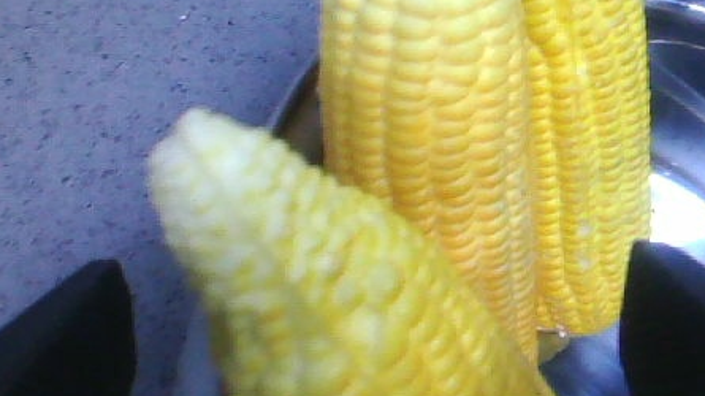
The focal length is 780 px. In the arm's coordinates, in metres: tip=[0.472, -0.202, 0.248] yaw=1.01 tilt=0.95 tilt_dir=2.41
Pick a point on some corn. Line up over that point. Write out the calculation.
Corn: pixel (381, 387)
Where the gripper would land: (377, 299)
Gap right in the image ≈ -0.001 m
Gap up in the image ≈ -0.014 m
Image right, in the arm's axes = (cos(yaw), sin(yaw)) = (cos(1.01), sin(1.01)) = (0.532, 0.847)
Image up, in the arm's axes = (-sin(yaw), cos(yaw)) = (-0.847, 0.532)
Move = gap right × image right + gap up × image up = -0.001 × (0.532, 0.847) + (-0.014) × (-0.847, 0.532) = (0.011, -0.008) m
Target = tip + move = (0.472, -0.202) + (0.011, -0.008) = (0.483, -0.210) m
Distance to move = √(0.011² + (-0.008)²) = 0.014 m
Already lined up (within 0.02 m)? 0.014 < 0.02, so yes
